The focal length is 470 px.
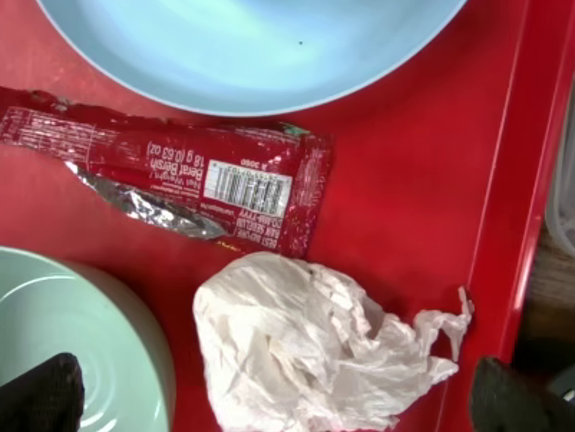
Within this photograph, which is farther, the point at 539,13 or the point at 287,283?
the point at 539,13

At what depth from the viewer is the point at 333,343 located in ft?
0.500

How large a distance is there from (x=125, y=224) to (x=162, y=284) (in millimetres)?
29

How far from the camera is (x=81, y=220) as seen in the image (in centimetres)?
19.3

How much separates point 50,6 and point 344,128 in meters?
0.120

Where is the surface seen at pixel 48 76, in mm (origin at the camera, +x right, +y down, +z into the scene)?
(-100, -58, 190)

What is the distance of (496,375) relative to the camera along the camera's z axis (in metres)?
0.086

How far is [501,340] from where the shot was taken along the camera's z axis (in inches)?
6.56

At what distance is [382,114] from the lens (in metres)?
0.183

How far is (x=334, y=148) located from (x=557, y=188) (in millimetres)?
83

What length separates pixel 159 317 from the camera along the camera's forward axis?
0.630 feet

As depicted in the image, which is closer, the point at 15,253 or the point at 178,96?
the point at 15,253

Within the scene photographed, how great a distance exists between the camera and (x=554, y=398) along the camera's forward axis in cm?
7.5

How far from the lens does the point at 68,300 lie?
0.186m

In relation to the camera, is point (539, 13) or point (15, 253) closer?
point (15, 253)

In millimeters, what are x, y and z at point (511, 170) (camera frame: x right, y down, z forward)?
(84, -17, 176)

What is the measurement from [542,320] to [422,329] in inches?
2.10

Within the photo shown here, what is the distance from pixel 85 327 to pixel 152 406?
0.042 m

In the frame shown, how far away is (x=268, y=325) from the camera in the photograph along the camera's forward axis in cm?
14.9

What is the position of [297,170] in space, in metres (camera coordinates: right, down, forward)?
(0.004, -0.018, 0.181)

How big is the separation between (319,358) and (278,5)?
5.20 inches
